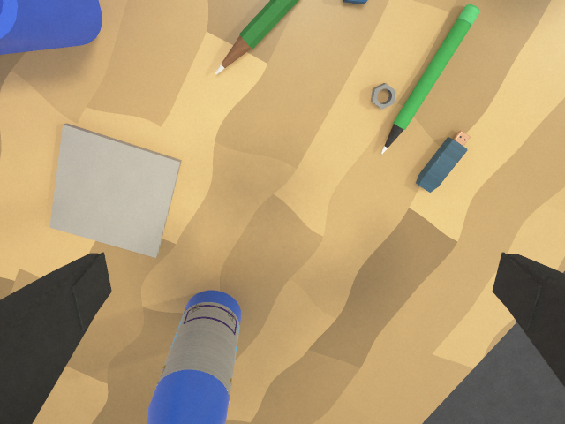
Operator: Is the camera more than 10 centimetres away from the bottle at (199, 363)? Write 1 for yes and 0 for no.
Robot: 1
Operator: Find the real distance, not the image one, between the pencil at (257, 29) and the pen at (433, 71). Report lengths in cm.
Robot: 10.4 centimetres
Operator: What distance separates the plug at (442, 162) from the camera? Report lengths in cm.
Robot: 24.6 centimetres
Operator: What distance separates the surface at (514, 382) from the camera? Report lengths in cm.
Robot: 153.3 centimetres
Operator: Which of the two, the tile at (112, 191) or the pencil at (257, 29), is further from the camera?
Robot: The tile
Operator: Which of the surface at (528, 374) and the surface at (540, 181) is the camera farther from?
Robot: The surface at (528, 374)
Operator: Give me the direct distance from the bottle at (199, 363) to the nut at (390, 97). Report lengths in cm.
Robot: 19.3 centimetres
